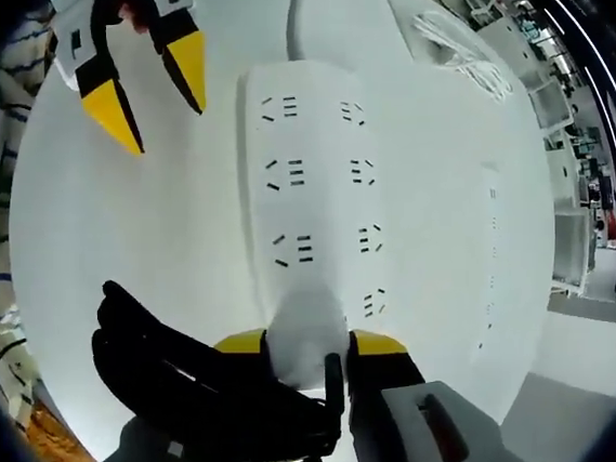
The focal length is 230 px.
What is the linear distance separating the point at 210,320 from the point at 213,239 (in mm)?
59

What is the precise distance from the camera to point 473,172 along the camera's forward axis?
231mm

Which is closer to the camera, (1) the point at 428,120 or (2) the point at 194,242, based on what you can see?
(2) the point at 194,242

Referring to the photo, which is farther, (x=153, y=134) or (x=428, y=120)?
(x=428, y=120)

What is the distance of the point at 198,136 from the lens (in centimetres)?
14.4

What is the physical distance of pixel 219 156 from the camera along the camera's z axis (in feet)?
0.489

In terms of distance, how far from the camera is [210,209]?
5.81 inches

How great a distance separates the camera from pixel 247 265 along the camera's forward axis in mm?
155

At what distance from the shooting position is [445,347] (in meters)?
0.217

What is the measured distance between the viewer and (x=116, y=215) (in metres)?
0.125

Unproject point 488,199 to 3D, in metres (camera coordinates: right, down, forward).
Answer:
(0.248, -0.044, 0.242)

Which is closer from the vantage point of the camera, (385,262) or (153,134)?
(153,134)

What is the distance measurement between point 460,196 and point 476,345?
22.7cm

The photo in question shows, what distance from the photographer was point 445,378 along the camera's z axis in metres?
0.223

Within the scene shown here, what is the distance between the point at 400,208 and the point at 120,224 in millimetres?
228

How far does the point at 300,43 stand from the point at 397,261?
0.737 ft

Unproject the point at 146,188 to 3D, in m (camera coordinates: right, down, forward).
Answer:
(-0.115, -0.031, 0.133)

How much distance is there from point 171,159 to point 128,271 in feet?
0.287

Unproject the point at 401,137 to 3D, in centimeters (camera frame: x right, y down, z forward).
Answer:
(8.8, -8.9, 19.4)

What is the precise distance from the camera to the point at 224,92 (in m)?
0.148

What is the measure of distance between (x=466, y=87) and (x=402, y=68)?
0.147 m
